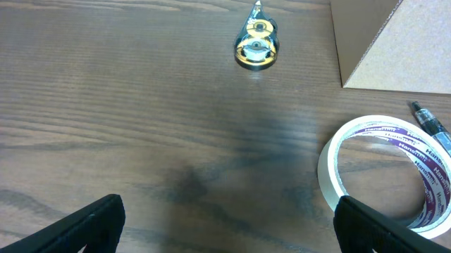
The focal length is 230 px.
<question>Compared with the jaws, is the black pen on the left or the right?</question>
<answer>right</answer>
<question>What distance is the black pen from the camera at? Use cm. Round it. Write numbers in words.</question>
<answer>nineteen centimetres</answer>
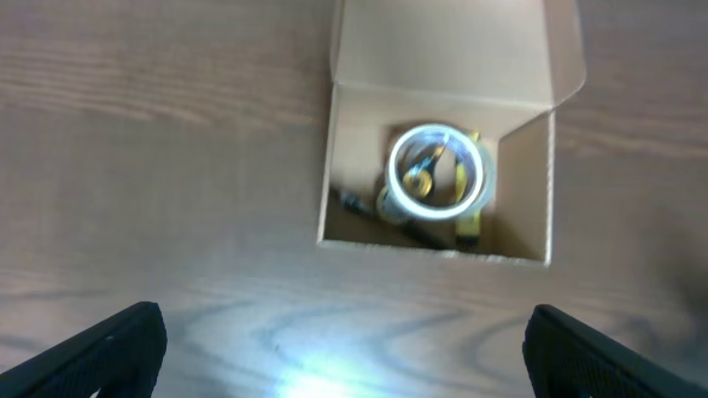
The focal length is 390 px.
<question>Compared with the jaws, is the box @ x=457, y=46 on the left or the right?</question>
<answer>right</answer>
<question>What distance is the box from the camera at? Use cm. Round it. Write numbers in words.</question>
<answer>thirty-four centimetres</answer>
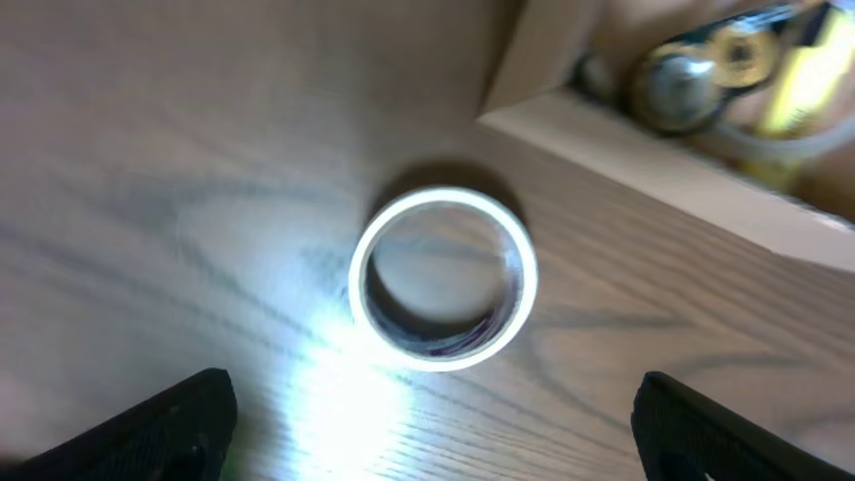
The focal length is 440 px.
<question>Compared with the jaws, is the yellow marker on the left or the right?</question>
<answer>right</answer>
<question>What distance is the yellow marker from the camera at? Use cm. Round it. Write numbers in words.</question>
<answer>twenty-one centimetres</answer>
